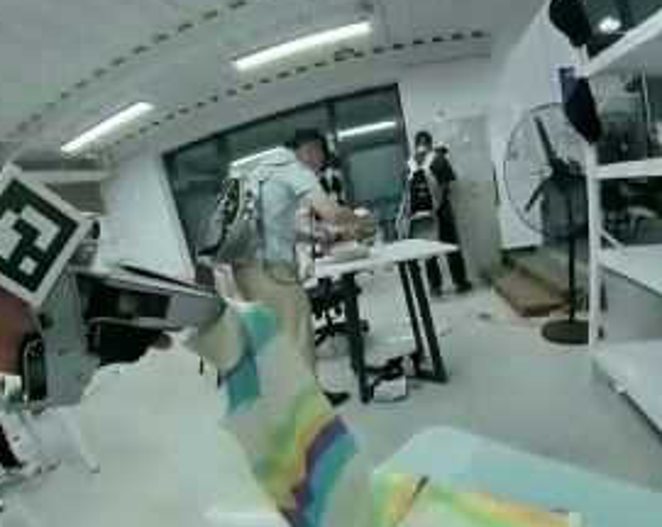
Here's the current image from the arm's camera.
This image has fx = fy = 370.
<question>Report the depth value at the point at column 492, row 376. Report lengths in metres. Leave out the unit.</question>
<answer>1.82</answer>
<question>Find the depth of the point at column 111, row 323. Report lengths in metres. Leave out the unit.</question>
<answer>0.26</answer>
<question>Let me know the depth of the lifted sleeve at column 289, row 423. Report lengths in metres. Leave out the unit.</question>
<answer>0.29</answer>
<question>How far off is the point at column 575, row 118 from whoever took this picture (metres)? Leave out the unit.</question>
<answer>1.34</answer>
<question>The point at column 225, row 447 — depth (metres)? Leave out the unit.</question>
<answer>1.77</answer>
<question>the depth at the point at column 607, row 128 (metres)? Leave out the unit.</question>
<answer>3.95</answer>
